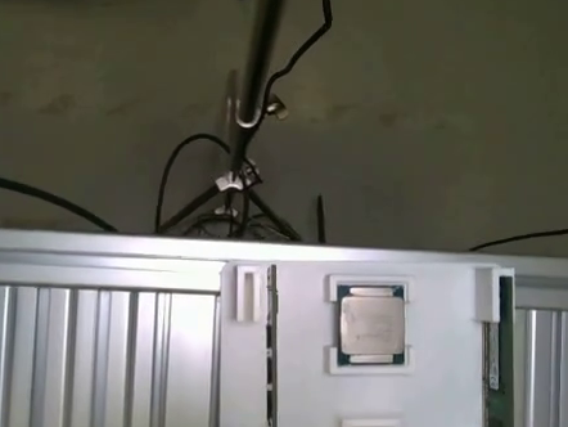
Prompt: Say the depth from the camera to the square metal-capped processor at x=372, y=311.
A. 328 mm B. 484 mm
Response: A. 328 mm

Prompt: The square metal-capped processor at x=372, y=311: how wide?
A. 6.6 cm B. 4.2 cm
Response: B. 4.2 cm

